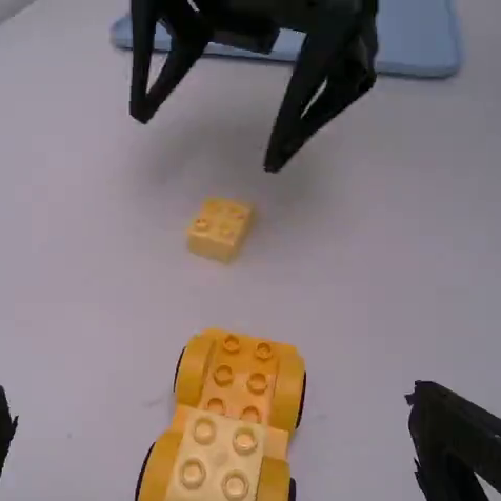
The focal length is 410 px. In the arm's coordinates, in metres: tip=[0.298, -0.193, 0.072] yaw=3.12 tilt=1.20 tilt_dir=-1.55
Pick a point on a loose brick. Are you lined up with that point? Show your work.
Loose brick: pixel (220, 231)
Where the gripper would land, going straight down: (229, 486)
Gap right in the image: about -0.002 m
Gap up in the image: about 0.147 m
Image right, in the arm's axes = (cos(yaw), sin(yaw)) = (cos(3.12), sin(3.12)) = (-1.000, 0.022)
Image up, in the arm's axes = (-sin(yaw), cos(yaw)) = (-0.022, -1.000)
Move = gap right * image right + gap up * image up = -0.002 * (-1.000, 0.022) + 0.147 * (-0.022, -1.000) = (-0.001, -0.147) m
Goal = tip + move = (0.298, -0.193) + (-0.001, -0.147) = (0.297, -0.340) m
Length of the move = sqrt((-0.001)^2 + (-0.147)^2) = 0.147 m
Lined up (within 0.02 m)? 0.147 >= 0.02, so no
